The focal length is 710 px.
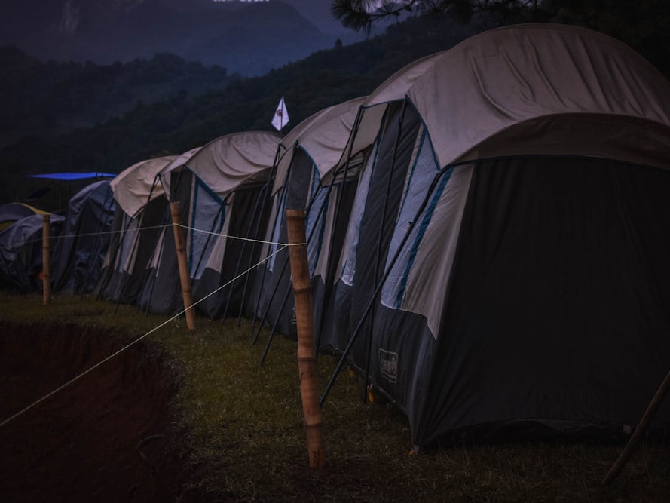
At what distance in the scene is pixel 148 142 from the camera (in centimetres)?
6154

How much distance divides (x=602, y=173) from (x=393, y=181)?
1720 millimetres

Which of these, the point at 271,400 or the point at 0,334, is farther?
the point at 0,334

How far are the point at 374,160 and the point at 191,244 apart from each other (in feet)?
20.8

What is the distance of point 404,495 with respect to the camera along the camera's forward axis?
362 centimetres

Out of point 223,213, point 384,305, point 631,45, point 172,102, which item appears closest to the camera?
point 384,305

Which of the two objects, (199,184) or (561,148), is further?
(199,184)

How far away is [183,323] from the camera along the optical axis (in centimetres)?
1021

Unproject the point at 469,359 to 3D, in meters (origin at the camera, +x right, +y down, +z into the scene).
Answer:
(0.83, 0.66, 4.38)

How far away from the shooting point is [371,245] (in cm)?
597

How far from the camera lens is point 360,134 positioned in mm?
6778

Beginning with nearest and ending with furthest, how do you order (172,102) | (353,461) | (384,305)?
(353,461)
(384,305)
(172,102)

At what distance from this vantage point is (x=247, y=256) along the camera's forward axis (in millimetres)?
10955

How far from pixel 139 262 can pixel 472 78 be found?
990cm

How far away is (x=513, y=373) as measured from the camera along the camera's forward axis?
4.33 m

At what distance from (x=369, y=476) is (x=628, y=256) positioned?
2.11 m

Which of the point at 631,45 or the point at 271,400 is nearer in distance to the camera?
the point at 271,400

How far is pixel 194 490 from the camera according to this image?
13.2 ft

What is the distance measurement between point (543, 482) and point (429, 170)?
7.55 ft

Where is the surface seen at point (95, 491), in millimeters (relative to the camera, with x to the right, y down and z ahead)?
(-1844, 1844, 5529)

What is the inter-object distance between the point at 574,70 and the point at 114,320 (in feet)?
27.6

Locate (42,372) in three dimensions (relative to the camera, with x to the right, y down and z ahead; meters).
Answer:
(-4.51, 1.87, 11.09)

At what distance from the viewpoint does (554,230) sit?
4535 mm
